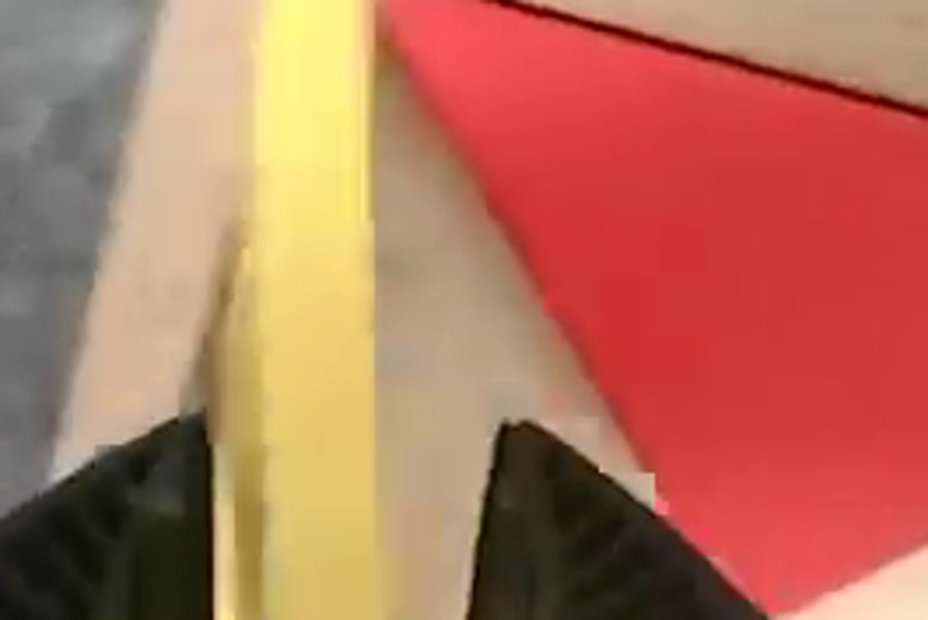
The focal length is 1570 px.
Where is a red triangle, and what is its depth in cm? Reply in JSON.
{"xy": [859, 317], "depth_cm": 13.4}
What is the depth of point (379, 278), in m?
0.141
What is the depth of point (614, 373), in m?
0.136
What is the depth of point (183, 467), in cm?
11.7
